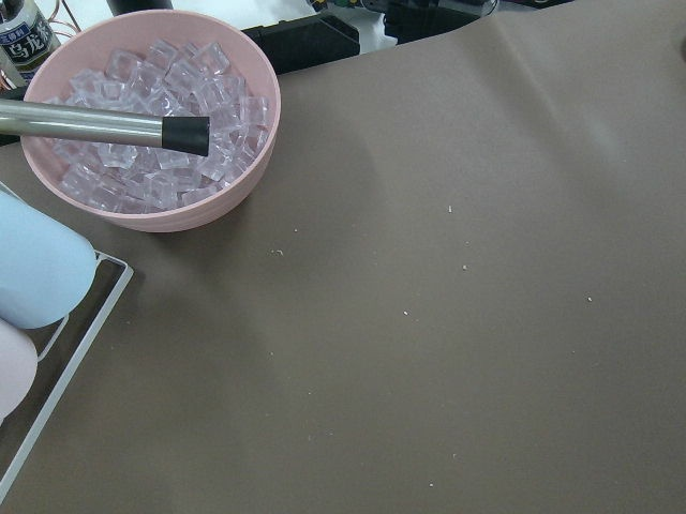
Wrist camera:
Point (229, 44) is 8.1 centimetres above the work surface.
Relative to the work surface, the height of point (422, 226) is 0.0 centimetres.
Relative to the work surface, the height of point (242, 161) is 5.3 centimetres.
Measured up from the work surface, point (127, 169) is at 5.7 centimetres.
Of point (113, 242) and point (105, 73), point (113, 242) is lower.
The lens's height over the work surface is 41.7 centimetres.
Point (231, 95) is 5.6 centimetres above the work surface.
